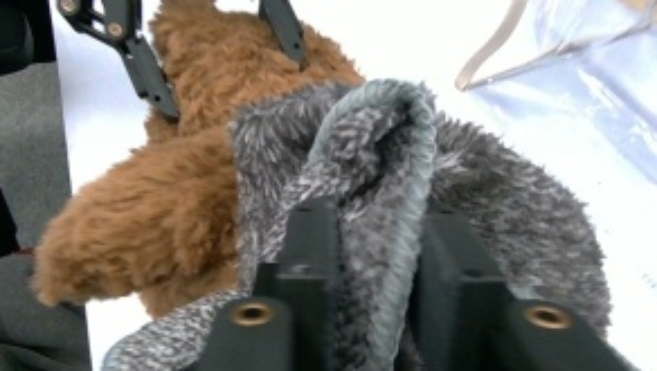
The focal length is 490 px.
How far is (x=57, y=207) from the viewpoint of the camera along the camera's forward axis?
1.162m

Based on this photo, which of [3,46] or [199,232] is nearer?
[199,232]

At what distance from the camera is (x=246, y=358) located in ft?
0.200

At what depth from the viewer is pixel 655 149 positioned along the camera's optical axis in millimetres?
342

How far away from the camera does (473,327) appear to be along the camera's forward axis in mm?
75

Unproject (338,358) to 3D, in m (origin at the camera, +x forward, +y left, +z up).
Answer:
(0.080, -0.002, -0.029)

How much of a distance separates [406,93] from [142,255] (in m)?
0.101

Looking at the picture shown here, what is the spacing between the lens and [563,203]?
10.4 centimetres

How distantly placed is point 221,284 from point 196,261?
1.3cm

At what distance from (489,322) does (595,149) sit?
31.6 cm

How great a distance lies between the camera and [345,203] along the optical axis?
9.5cm

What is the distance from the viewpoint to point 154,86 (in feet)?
0.708

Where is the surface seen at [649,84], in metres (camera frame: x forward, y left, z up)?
(0.390, -0.253, 0.080)

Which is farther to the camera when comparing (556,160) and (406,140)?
(556,160)

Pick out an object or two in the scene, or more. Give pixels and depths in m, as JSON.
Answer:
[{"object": "plush toy", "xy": [185, 201], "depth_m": 0.155}]

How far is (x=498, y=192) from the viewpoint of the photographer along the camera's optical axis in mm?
103

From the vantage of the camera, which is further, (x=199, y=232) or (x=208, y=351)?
(x=199, y=232)

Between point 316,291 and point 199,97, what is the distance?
6.21 inches
